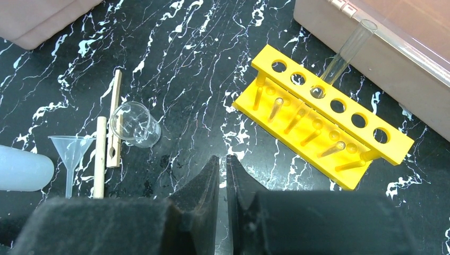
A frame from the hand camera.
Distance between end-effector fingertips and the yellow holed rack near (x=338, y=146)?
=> 0.211 m
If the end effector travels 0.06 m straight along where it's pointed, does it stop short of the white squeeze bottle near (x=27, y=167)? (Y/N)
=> Y
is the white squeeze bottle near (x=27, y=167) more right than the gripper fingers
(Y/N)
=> N
